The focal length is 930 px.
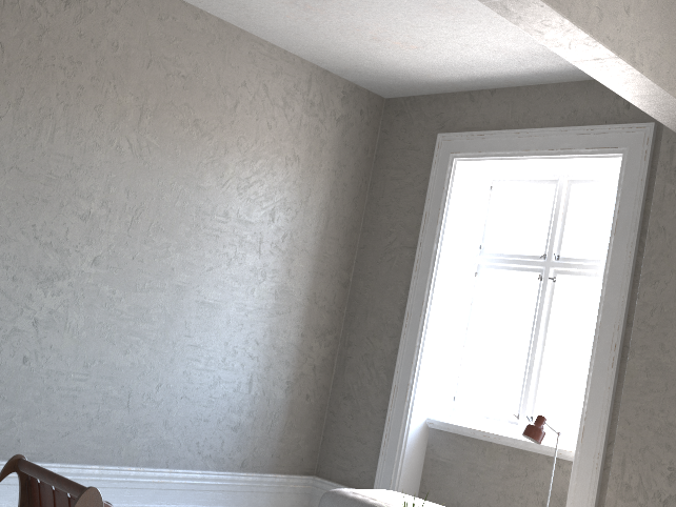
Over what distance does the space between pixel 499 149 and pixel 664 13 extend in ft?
7.05

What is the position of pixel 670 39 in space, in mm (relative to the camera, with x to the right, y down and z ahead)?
(1610, -1039, 4449)

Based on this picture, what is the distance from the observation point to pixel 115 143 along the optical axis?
5866 millimetres

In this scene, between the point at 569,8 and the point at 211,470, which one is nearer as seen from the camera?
the point at 569,8

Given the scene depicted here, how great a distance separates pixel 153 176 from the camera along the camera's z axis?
6058 mm

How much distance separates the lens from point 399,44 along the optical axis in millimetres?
6147

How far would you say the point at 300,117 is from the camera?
686 cm

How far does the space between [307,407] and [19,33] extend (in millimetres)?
3309

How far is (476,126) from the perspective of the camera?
670 cm

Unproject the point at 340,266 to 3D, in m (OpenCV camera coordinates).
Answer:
(0.02, 0.10, 7.21)

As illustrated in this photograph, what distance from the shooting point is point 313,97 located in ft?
22.8

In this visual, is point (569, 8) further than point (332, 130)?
No

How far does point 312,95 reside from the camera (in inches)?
273

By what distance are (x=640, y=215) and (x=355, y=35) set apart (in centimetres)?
217

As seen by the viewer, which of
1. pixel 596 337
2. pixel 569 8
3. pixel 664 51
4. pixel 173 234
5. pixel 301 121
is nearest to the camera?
pixel 569 8

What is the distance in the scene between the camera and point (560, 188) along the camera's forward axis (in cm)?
650

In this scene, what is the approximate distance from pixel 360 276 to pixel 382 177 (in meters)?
0.79

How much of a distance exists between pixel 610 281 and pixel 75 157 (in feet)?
10.9

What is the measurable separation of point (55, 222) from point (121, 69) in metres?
1.04

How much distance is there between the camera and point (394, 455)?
6567 millimetres

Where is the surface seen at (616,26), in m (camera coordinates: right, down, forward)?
(1.24, -1.01, 4.11)

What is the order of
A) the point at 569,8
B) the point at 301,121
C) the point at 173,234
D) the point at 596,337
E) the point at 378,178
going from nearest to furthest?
the point at 569,8 < the point at 596,337 < the point at 173,234 < the point at 301,121 < the point at 378,178

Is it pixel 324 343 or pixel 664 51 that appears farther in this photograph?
pixel 324 343
